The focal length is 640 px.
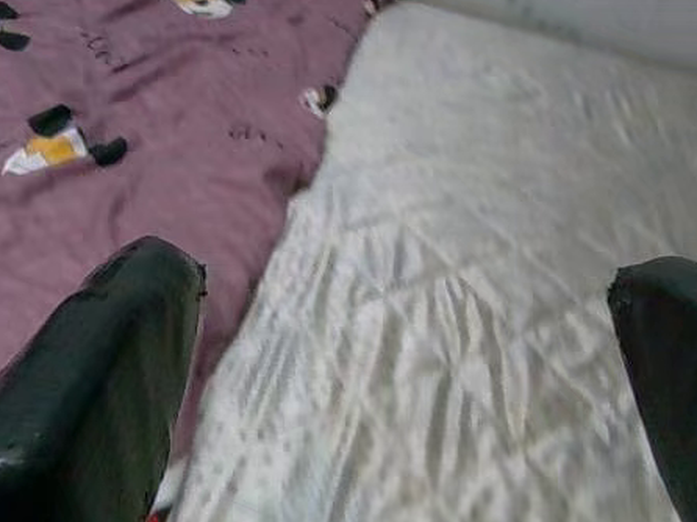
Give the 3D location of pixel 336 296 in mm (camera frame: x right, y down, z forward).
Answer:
(-11, 34, 614)

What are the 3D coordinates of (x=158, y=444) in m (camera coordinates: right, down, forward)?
(-0.025, 0.024, 0.086)

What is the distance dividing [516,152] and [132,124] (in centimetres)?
50.8

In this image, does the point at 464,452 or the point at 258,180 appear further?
the point at 258,180

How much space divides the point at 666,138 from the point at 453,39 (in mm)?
406

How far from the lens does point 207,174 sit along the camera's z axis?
0.68 m

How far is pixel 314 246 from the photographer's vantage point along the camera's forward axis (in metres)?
0.66

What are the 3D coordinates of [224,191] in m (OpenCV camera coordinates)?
(-0.129, -0.072, 0.664)

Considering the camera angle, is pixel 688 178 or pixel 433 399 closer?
pixel 433 399

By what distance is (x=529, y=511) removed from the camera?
0.48 metres

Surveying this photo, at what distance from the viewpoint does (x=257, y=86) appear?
0.84 meters

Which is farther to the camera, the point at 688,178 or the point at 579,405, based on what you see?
the point at 688,178

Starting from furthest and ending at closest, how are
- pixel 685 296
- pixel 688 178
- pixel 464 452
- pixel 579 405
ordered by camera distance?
pixel 688 178 > pixel 579 405 > pixel 464 452 > pixel 685 296

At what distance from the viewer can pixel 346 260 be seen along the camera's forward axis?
0.66m

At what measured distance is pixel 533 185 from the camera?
32.74 inches

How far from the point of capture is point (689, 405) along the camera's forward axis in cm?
8.0

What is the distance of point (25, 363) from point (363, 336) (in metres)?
0.52

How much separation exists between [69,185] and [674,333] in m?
0.65

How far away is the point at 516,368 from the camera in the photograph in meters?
0.59

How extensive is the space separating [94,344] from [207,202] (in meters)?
0.59

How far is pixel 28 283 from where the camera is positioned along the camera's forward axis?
532 mm

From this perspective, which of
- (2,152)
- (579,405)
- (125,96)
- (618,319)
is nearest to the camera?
(618,319)

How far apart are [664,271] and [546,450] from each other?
0.48m
